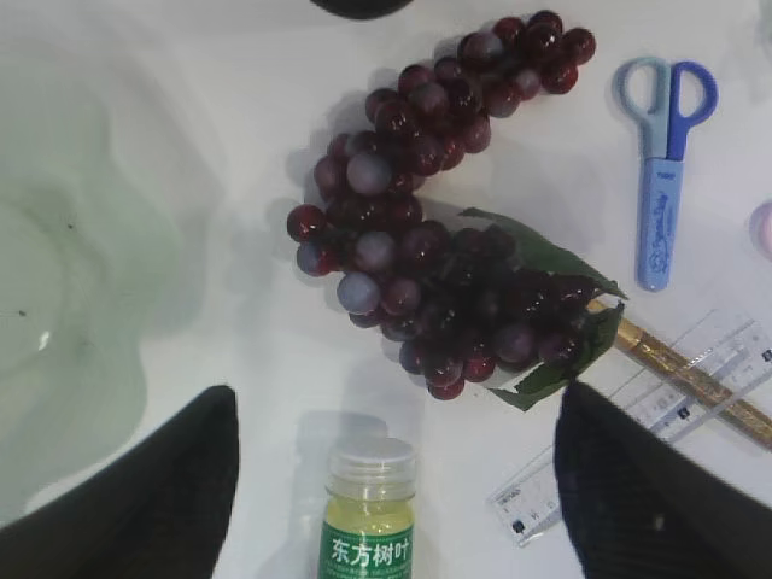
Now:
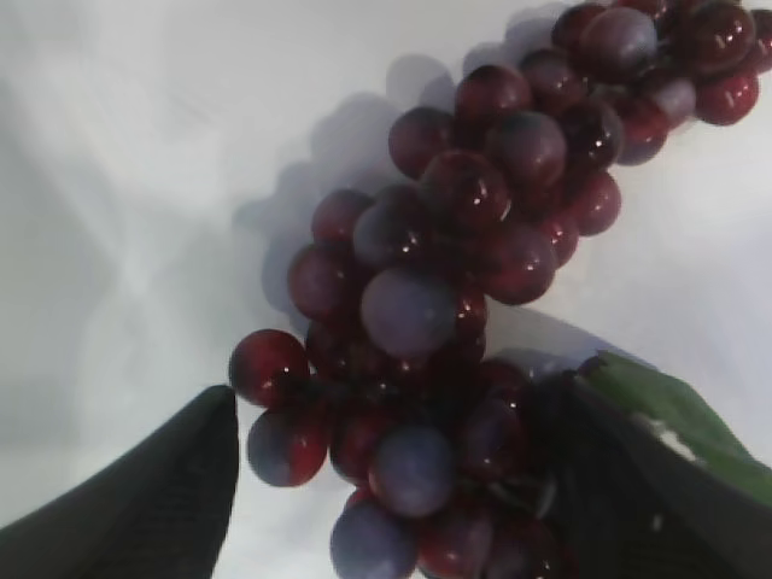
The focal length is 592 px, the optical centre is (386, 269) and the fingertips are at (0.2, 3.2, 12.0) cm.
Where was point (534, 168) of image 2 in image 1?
[431, 109]
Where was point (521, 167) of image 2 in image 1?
[424, 108]
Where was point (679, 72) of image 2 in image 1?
[526, 65]
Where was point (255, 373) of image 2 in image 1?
[299, 225]
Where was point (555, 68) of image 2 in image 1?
[452, 66]
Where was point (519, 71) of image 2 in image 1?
[433, 68]
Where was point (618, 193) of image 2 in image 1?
[489, 129]
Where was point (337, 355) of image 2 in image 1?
[340, 210]
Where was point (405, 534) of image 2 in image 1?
[374, 281]
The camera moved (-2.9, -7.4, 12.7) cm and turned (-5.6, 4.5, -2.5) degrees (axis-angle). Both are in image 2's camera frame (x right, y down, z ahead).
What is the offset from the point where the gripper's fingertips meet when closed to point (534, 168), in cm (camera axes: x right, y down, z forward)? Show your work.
In image 1: (431, 109)
Lens distortion: small
With the camera's turn undone = (431, 109) rotated by (5.6, -4.5, 2.5) degrees = (394, 47)
Shift in x = 394 - 534 = -140 px
Pixels from centre = 394 - 386 = 8 px
Depth = (focal length * move right - pixels from centre * move ahead) / shift = (592 * (-2.9) - 8 * 12.7) / (-140) = (-1716.8 - 101.6) / (-140) = -1818.4 / (-140) = 13.0 cm
Right of the camera = (x - centre x) * depth / focal length = (534 - 386) * 13.0 / 592 = 3.2 cm
Down from the camera = (y - centre y) * depth / focal length = (168 - 269) * 13.0 / 592 = -2.2 cm
Offset = (right, down, depth) - fingertips = (3.2, -2.2, 13.0) - (0.2, 3.2, 12.0) = (3.0, -5.4, 1.0) cm
Would closing now pinch that exact spot? no
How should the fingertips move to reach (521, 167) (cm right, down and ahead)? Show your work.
In image 1: (424, 108)
Lens distortion: small
With the camera's turn undone = (424, 108) rotated by (5.6, -4.5, 2.5) degrees = (386, 45)
Shift in x = 386 - 521 = -135 px
Pixels from centre = 386 - 386 = 0 px
Depth = (focal length * move right - pixels from centre * move ahead) / shift = (592 * (-2.9) - 0 * 12.7) / (-135) = (-1716.8 - 0) / (-135) = -1716.8 / (-135) = 12.7 cm
Right of the camera = (x - centre x) * depth / focal length = (521 - 386) * 12.7 / 592 = 2.9 cm
Down from the camera = (y - centre y) * depth / focal length = (167 - 269) * 12.7 / 592 = -2.2 cm
Offset = (right, down, depth) - fingertips = (2.9, -2.2, 12.7) - (0.2, 3.2, 12.0) = (2.7, -5.4, 0.7) cm
Would closing now pinch that exact spot? no
